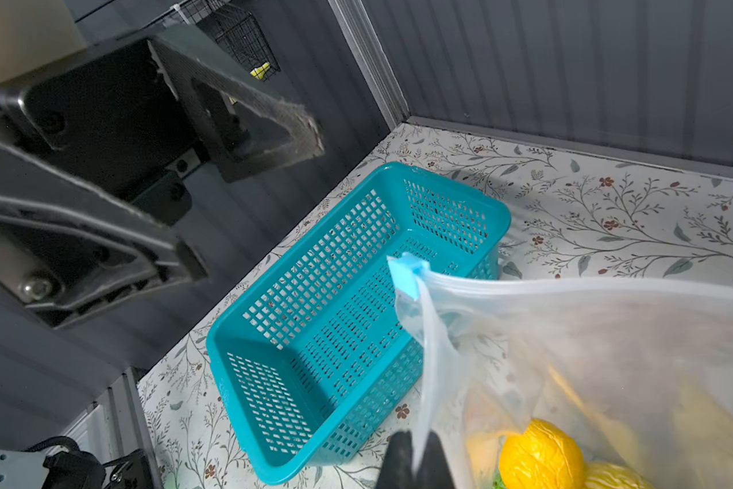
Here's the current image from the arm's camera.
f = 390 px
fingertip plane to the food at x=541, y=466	0.099 meters.
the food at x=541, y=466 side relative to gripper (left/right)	Right.
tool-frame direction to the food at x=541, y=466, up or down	Down.
